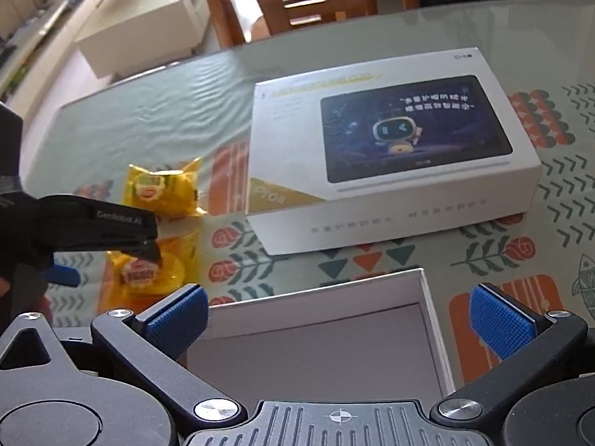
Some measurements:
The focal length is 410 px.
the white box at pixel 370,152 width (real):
24.6 centimeters
